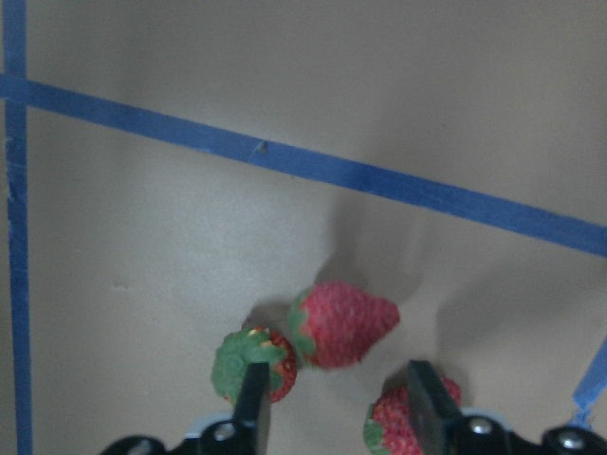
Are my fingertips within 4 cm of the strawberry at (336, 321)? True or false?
true
